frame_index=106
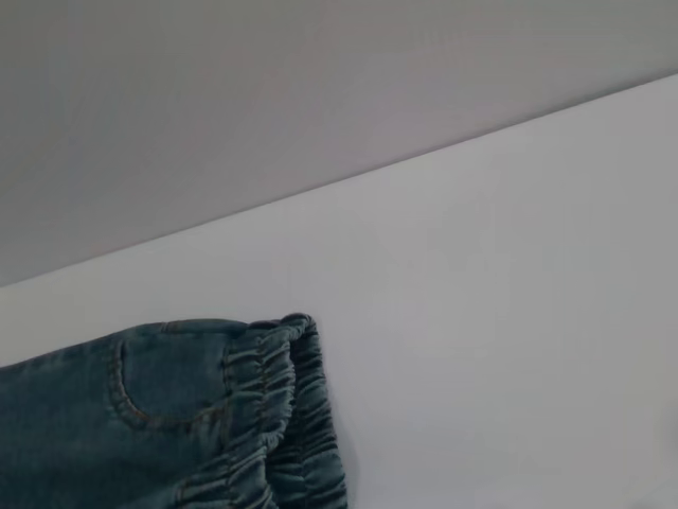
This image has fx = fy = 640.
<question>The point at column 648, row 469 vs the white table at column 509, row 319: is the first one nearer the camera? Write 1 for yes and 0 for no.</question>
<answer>1</answer>
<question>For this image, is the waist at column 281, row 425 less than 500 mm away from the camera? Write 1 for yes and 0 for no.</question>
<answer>1</answer>
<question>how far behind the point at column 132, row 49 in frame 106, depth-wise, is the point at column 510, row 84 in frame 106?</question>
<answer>58 mm</answer>
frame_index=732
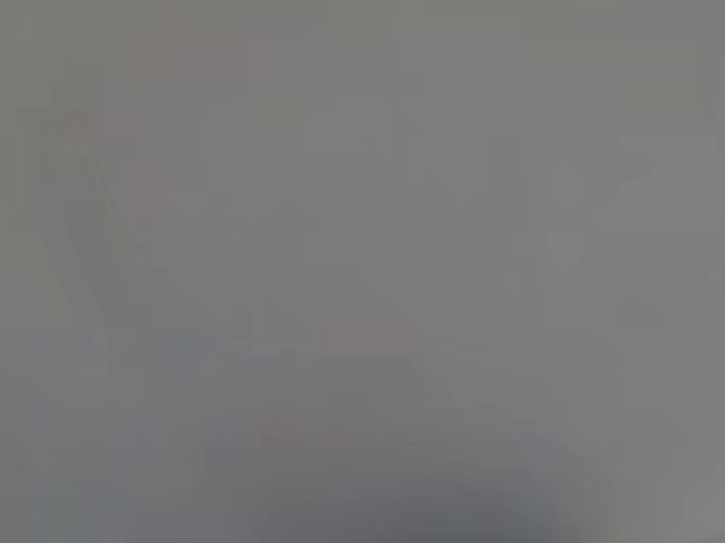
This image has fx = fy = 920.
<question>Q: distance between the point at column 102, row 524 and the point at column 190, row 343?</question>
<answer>146 mm</answer>
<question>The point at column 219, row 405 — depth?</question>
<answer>436 mm</answer>
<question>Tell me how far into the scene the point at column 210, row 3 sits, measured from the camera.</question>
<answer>332 mm</answer>
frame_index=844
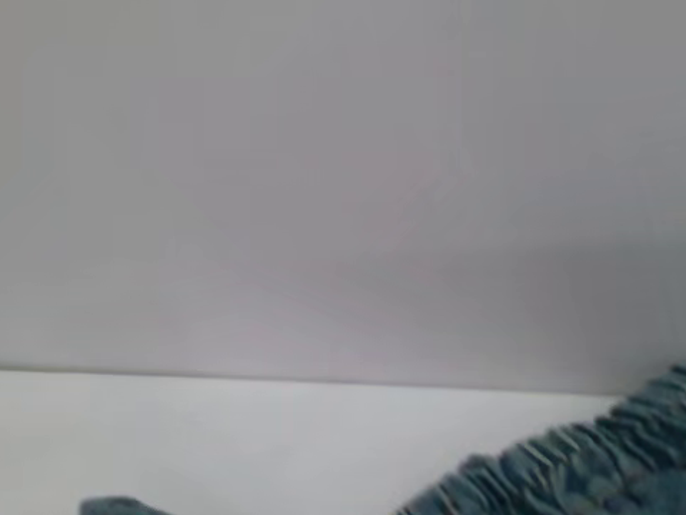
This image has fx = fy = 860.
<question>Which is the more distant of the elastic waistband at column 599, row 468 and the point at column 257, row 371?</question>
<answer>the point at column 257, row 371</answer>
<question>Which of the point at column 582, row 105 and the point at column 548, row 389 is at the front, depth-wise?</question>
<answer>the point at column 582, row 105</answer>
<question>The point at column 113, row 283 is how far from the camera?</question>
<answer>431 mm</answer>
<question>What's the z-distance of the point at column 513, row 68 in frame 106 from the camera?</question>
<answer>401 mm</answer>
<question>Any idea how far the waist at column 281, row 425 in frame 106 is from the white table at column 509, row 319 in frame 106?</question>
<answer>131 mm</answer>
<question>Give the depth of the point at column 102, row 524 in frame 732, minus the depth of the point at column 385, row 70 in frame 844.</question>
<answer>218 mm</answer>
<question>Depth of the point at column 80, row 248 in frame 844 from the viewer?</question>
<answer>419 mm</answer>
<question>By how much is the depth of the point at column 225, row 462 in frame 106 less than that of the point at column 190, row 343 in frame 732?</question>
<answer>117 mm</answer>
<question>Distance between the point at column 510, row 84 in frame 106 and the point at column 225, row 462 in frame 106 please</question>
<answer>283 mm</answer>
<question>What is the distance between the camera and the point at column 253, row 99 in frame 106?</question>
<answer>389 mm</answer>
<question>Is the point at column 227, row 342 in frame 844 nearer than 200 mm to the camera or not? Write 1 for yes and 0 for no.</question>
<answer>0</answer>
